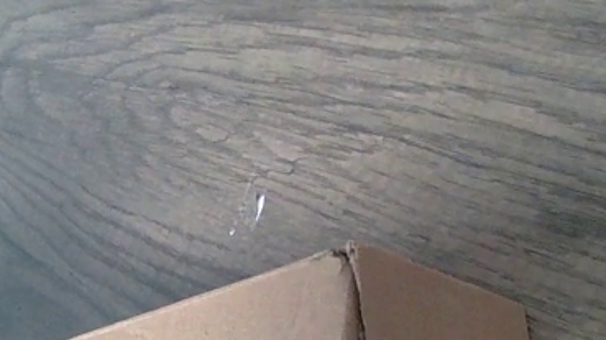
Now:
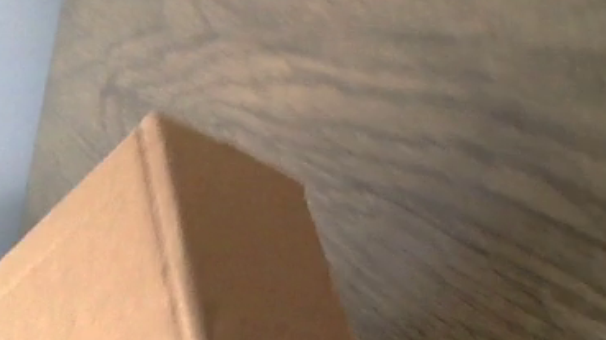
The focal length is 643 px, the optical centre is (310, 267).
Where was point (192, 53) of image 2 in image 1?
[136, 24]
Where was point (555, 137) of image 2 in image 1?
[543, 77]
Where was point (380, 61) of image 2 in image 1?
[370, 27]
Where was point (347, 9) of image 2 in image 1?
out of view
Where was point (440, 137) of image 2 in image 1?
[436, 83]
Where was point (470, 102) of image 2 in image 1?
[464, 55]
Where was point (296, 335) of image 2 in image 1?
moved
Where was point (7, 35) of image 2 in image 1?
out of view
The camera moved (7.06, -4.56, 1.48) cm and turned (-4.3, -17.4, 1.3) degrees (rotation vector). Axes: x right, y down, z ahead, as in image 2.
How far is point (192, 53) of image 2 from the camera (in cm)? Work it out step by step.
Same point in image 1: (136, 24)
Lens distortion: small
With the camera's turn undone = (136, 24) rotated by (4.3, 17.4, -1.3) degrees = (327, -21)
Shift in x = 327 − 192 = 135 px
Pixels from centre = 327 − 310 = 17 px
Depth = (focal length × move right − pixels from centre × move ahead) ÷ shift = (643 × 7.06 − 17 × 1.48) ÷ 135 = (4539.58 − 25.16) ÷ 135 = 4514.42 ÷ 135 = 33.4 cm
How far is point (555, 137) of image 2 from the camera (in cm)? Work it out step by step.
Same point in image 1: (543, 77)
Lens distortion: small
With the camera's turn undone = (543, 77) rotated by (4.3, 17.4, -1.3) degrees = (806, -27)
Shift in x = 806 − 555 = 251 px
Pixels from centre = 806 − 310 = 496 px
Depth = (focal length × move right − pixels from centre × move ahead) ÷ shift = (643 × 7.06 − 496 × 1.48) ÷ 251 = (4539.58 − 734.08) ÷ 251 = 3805.5 ÷ 251 = 15.2 cm
